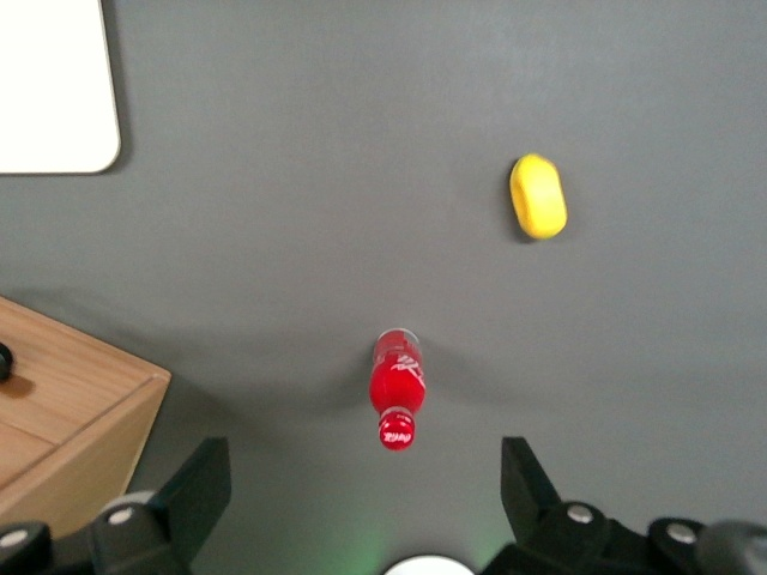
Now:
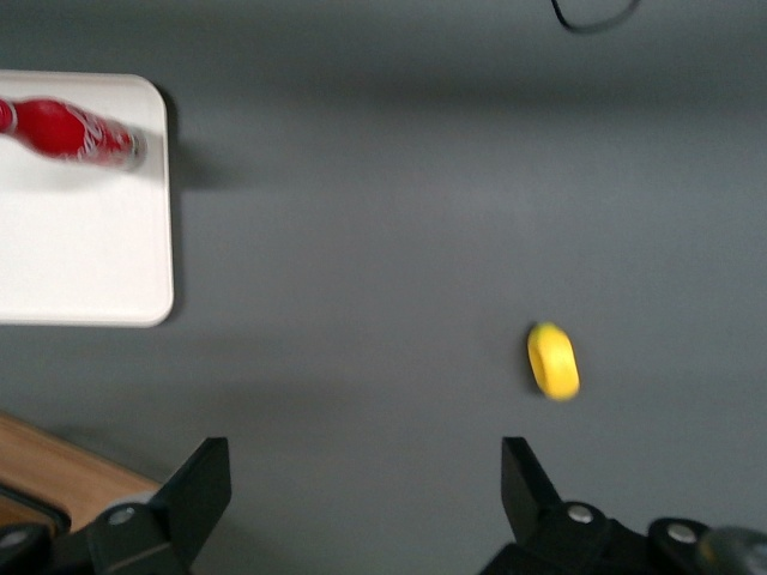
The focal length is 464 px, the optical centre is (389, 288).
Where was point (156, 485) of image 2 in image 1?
[121, 350]
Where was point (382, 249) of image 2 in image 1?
[343, 76]
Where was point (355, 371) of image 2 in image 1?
[321, 220]
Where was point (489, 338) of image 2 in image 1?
[468, 177]
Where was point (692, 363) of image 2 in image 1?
[701, 201]
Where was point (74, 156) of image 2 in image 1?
out of view
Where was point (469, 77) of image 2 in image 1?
out of view
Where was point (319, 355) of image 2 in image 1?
[281, 202]
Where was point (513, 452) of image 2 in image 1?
on the gripper
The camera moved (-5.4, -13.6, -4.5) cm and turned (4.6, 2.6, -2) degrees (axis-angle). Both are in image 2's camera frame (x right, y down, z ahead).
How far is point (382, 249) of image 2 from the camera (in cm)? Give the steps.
In image 1: (343, 76)
Lens distortion: small
Without the rotation = (343, 76) rotated by (-4.6, -2.6, 2) degrees = (330, 117)
Shift in y = 117 - 249 = -132 px
Pixels from centre = 117 - 288 = -171 px
Depth = (focal length * move down - pixels from centre * move ahead) / shift = (464 * (-13.6) - (-171) * (-4.5)) / (-132) = (-6310.4 - 769.5) / (-132) = -7079.9 / (-132) = 53.6 cm
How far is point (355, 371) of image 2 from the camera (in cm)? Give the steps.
In image 1: (321, 220)
Lens distortion: small
Without the rotation = (321, 220) rotated by (-4.6, -2.6, 2) degrees = (302, 255)
Shift in y = 255 - 371 = -116 px
Pixels from centre = 255 - 288 = -33 px
Depth = (focal length * move down - pixels from centre * move ahead) / shift = (464 * (-13.6) - (-33) * (-4.5)) / (-116) = (-6310.4 - 148.5) / (-116) = -6458.9 / (-116) = 55.7 cm
